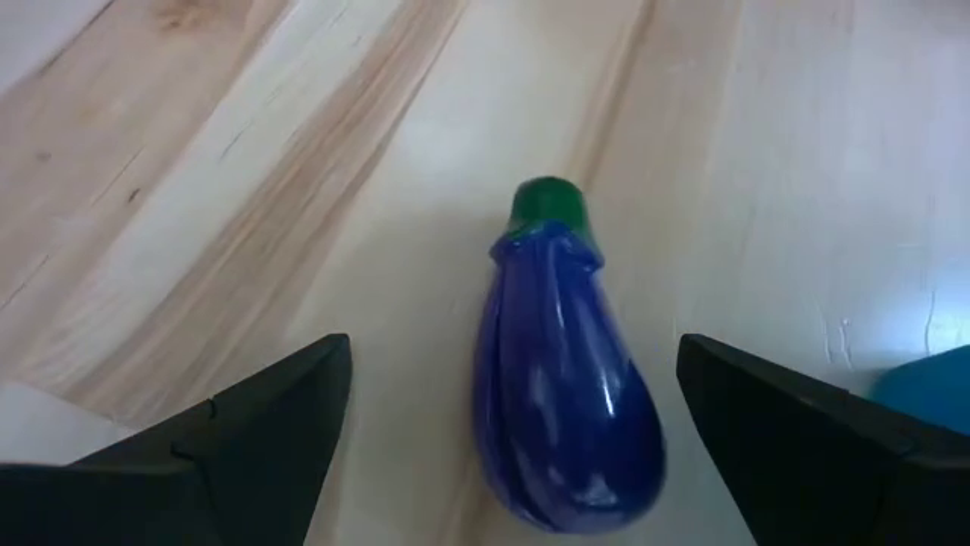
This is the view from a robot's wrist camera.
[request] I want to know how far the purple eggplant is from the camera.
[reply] about 0.091 m
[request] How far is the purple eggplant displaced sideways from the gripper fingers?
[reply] right: 0.005 m
